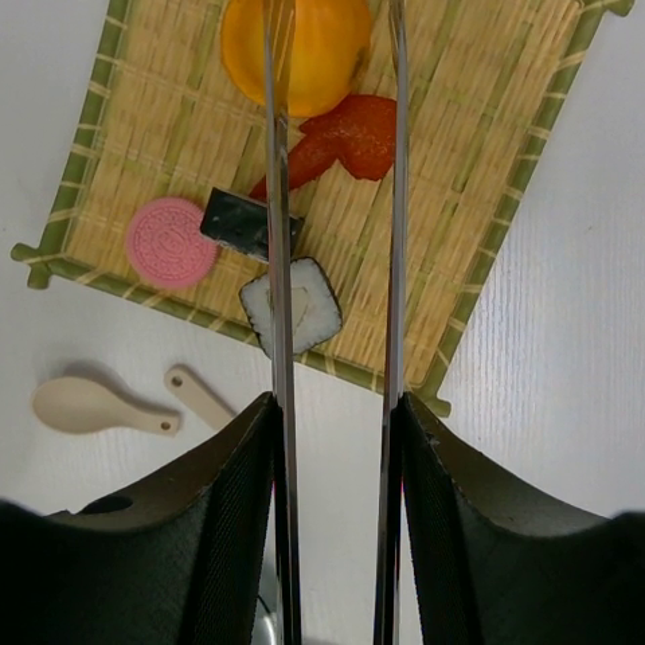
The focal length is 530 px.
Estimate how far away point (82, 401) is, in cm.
28.3
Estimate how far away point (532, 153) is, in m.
0.249
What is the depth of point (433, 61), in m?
0.246
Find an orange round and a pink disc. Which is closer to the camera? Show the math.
Orange round: pixel (332, 27), depth: about 21.9 cm
Pink disc: pixel (168, 251), depth: about 25.8 cm
Compare the depths: 21.9 < 25.8
Closer: orange round
